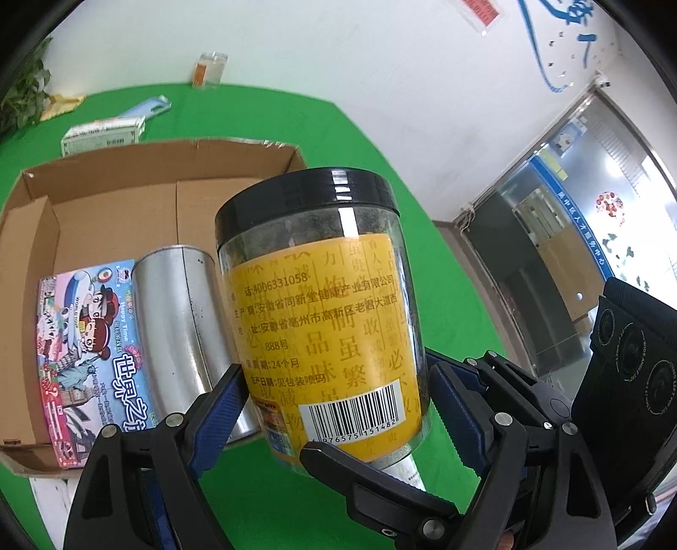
The spot at pixel (173,194) is how far from the silver can at (178,322)? (Unit: mm) Roughly is fine. Format: JSON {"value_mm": 239}
Point to a jar. Format: JSON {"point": [322, 313]}
Find which of the green worktop at (372,152) and the spot at pixel (269,283) lies farther from the camera. Format: JSON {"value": "green worktop at (372,152)"}
How far is the spot at pixel (262,368) located from the spot at pixel (213,285)? (Unit: mm) Roughly is fine. Format: JSON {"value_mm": 177}
Which would the camera see as farther away: the spot at pixel (477,317) or the spot at pixel (139,311)? Format: JSON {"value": "spot at pixel (477,317)"}
